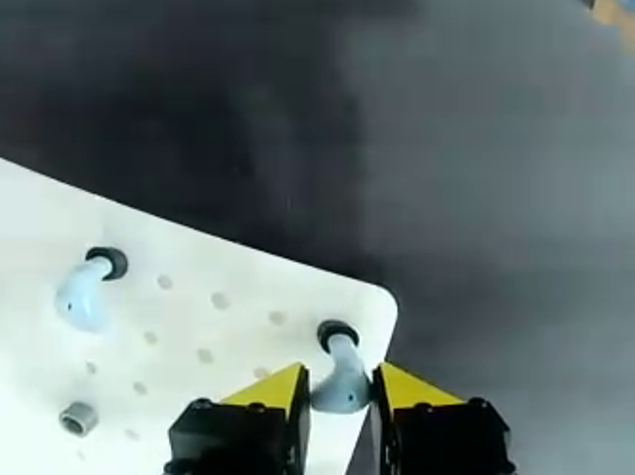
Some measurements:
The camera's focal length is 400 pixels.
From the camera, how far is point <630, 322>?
around 16.1 cm
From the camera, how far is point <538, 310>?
around 15.4 cm
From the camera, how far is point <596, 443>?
around 15.7 cm
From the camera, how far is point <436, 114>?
around 15.2 cm
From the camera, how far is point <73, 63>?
around 13.5 cm
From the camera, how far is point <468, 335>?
around 14.9 cm
